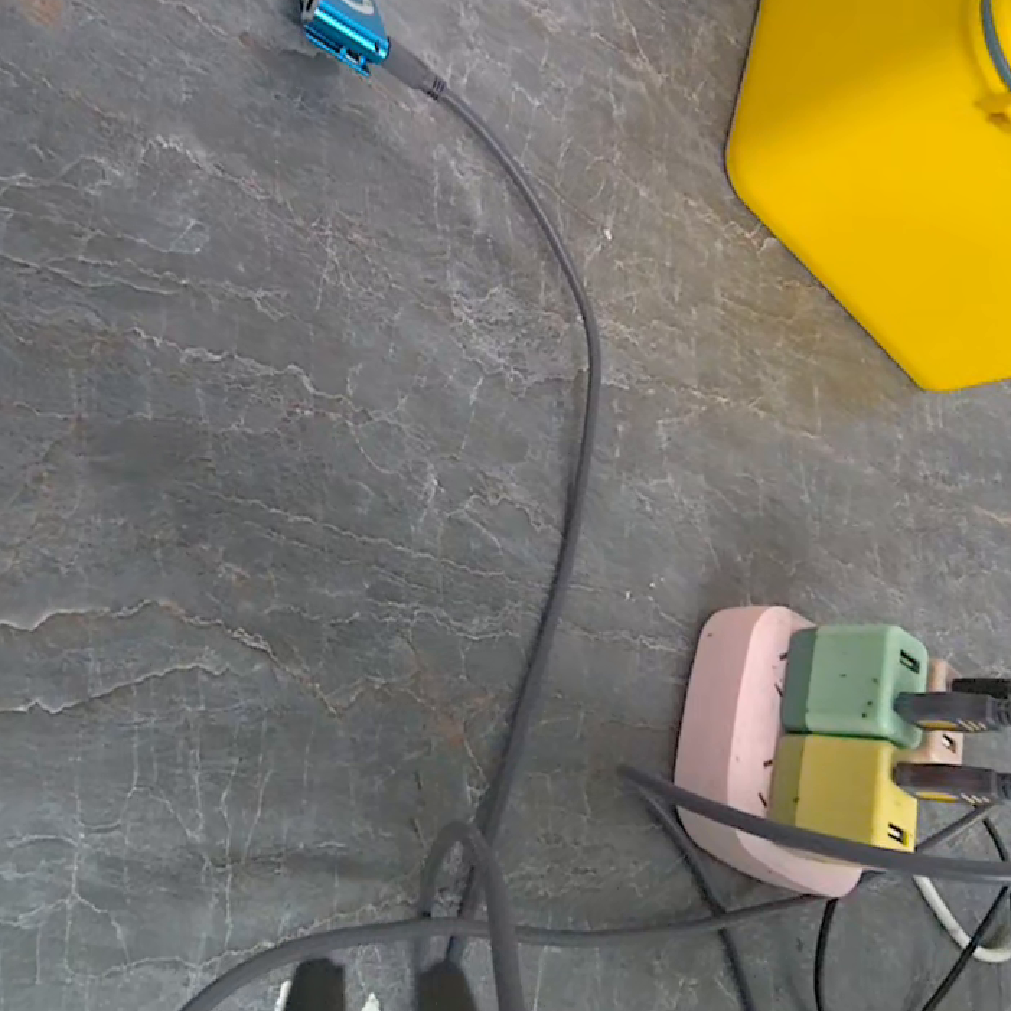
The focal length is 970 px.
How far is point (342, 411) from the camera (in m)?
0.332
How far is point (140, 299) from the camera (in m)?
0.295
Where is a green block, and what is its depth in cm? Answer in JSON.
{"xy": [854, 667], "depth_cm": 37.6}
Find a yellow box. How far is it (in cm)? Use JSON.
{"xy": [998, 143], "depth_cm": 40.2}
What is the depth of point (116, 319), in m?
0.289
